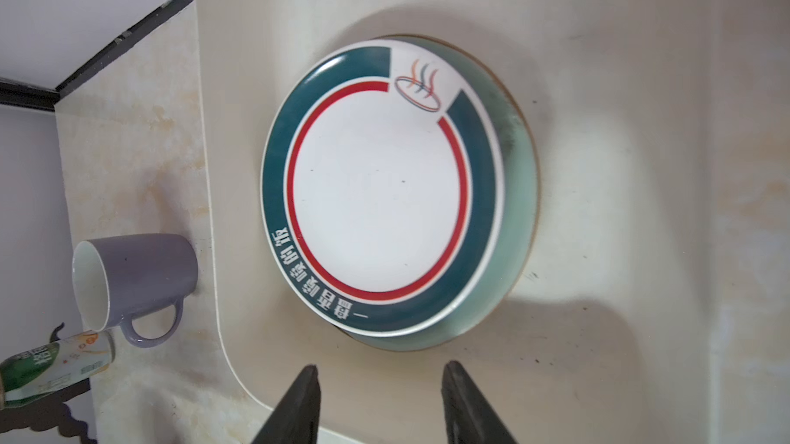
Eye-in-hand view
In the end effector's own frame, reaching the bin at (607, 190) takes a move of 13 cm right, 3 cm up and 9 cm forward.
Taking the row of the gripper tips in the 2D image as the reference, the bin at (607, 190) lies above it.
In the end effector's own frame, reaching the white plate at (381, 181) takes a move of 0 cm right, 1 cm up and 13 cm forward.
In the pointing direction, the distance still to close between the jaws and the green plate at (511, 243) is 8 cm.
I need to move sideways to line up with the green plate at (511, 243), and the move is 8 cm right.
